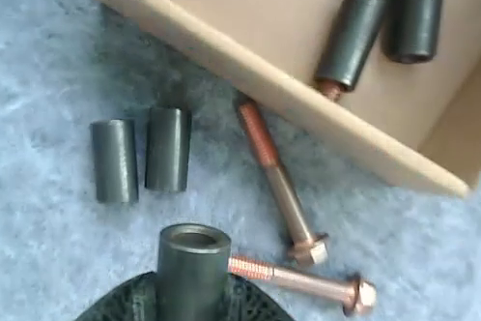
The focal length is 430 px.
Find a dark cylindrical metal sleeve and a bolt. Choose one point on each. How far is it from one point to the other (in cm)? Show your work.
Dark cylindrical metal sleeve: at (114, 151), depth ≈ 17.7 cm
Bolt: at (309, 250), depth ≈ 18.2 cm
Offset across the image ≈ 9.0 cm
Depth offset = 18.2 - 17.7 = 0.5 cm
Total distance = sqrt(offset across the image^2 + depth offset^2) = sqrt(9.0^2 + 0.5^2) = 9.0 cm
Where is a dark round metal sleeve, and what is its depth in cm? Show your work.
Location: (193, 250)
Edge pixels: (156, 295), (219, 300)
Apparent size = sqrt((219 - 156)^2 + (300 - 295)^2) = 63 px
Actual size ≈ 1.6 cm
Depth = focal length * actual size / apparent size = 430 * 1.6 / 63 = 10.9 cm
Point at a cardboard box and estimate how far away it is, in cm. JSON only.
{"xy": [425, 125], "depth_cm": 19.0}
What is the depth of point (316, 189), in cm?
19.3
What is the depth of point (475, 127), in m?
0.162
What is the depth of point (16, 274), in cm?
19.7
